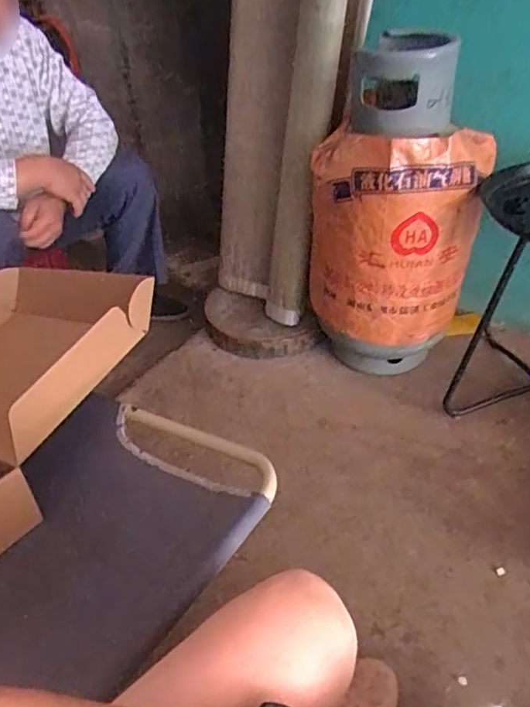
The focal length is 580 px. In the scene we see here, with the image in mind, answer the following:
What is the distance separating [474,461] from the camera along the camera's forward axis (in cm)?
115.3

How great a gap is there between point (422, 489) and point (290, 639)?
2.466ft

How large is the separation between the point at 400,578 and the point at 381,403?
1.325 feet

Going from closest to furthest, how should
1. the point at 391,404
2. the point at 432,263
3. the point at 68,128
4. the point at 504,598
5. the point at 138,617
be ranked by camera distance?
the point at 138,617 → the point at 504,598 → the point at 432,263 → the point at 391,404 → the point at 68,128

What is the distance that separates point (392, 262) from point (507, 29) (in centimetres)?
49.1

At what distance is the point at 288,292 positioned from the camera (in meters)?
1.425

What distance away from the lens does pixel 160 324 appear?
64.45 inches

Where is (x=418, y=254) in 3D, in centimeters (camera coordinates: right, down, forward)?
(29.7, -19.0, 111.5)

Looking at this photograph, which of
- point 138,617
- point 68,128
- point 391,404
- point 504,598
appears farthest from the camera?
point 68,128

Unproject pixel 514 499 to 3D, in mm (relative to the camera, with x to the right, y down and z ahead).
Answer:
(465, 272, 1081)

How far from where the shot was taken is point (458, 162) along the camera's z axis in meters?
1.041

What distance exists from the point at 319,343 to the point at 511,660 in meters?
0.769

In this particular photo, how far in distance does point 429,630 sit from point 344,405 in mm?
497

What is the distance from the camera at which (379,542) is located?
1018mm

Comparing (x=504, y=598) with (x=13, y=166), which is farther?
(x=13, y=166)

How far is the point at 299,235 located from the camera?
1351mm

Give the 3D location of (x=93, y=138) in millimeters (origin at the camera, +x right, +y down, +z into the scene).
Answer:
(-431, -541, 1452)

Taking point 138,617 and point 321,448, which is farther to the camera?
point 321,448

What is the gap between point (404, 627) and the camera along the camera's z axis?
885 mm

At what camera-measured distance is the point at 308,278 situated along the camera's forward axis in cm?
136.5

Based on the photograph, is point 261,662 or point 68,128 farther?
point 68,128

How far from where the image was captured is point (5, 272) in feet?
3.415

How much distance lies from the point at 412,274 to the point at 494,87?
0.436 metres
